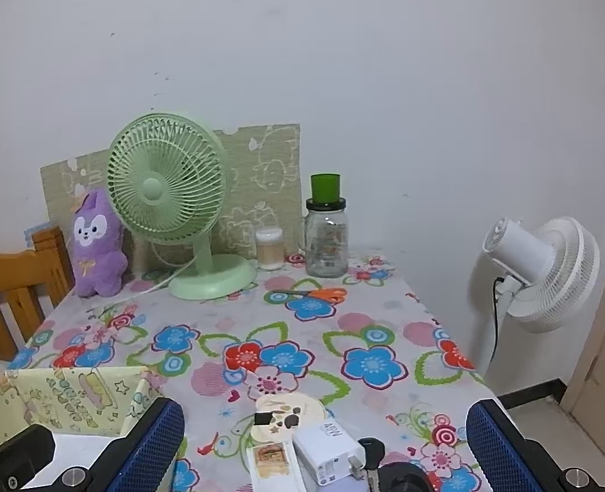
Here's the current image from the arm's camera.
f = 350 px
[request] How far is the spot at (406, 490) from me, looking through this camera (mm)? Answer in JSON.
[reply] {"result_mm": 229}
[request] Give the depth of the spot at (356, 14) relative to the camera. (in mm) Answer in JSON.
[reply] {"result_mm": 615}
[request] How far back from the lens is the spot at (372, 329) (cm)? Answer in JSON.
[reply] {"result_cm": 47.6}
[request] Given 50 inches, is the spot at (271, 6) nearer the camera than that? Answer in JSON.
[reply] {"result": true}
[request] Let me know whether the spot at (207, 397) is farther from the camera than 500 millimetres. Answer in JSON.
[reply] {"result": false}
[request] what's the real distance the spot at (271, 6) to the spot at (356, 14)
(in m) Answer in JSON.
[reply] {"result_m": 0.172}
